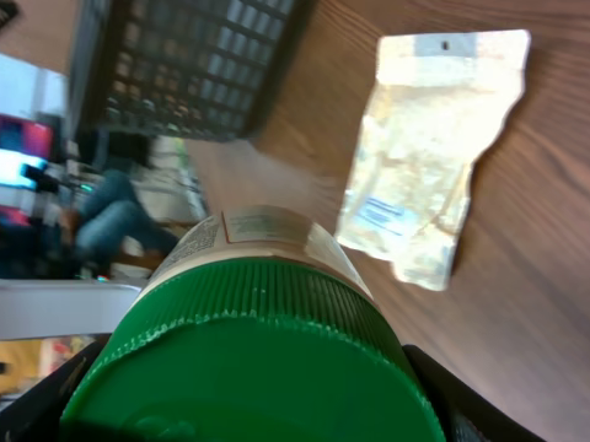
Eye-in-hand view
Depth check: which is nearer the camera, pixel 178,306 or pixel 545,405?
pixel 178,306
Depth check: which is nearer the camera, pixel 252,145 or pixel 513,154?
pixel 513,154
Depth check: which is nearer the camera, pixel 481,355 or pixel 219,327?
pixel 219,327
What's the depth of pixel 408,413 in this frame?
0.068 metres
